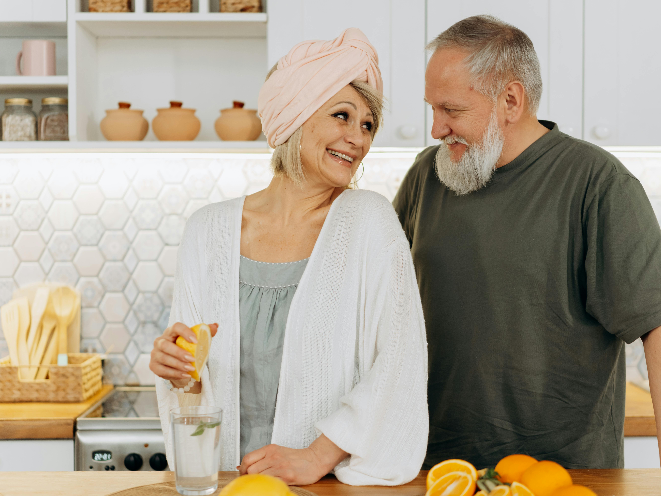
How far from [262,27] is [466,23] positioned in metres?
0.90

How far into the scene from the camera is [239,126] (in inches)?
80.6

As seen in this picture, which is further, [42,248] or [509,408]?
[42,248]

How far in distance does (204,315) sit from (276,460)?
1.05ft

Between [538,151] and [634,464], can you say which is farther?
[634,464]

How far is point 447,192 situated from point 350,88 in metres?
0.39

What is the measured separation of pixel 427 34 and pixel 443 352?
1019mm

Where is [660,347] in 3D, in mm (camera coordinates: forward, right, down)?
(1139, 610, 184)

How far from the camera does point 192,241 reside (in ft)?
3.96

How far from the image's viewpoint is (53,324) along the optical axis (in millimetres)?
2220

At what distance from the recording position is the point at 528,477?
0.78m

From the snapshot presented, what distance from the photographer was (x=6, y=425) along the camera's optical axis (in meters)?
1.79

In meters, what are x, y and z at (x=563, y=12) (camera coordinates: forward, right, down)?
(1.90, 0.72, -0.73)

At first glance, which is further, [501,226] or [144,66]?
[144,66]

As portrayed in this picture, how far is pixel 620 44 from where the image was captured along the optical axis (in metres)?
1.90

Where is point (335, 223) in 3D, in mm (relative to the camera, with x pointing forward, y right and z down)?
(1172, 9, -46)

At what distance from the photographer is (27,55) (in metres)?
2.05

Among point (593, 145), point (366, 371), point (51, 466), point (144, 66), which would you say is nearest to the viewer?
point (366, 371)

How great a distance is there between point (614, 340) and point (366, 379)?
0.64 metres

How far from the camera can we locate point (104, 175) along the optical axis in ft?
7.61

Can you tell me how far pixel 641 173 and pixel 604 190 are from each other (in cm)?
124

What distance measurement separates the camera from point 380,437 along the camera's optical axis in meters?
1.00

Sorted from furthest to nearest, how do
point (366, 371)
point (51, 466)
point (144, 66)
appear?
point (144, 66), point (51, 466), point (366, 371)
